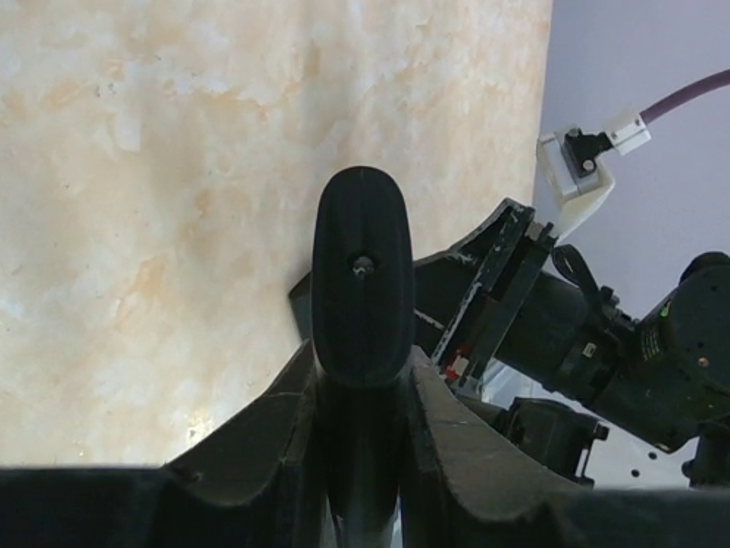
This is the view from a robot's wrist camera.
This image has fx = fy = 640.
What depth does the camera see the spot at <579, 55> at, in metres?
0.749 meters

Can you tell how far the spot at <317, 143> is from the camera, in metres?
0.389 meters

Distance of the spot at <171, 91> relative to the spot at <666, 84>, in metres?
0.609 meters

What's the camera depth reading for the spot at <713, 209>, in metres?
0.714 meters

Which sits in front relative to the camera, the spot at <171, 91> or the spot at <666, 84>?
The spot at <171, 91>

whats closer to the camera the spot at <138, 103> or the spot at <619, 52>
The spot at <138, 103>

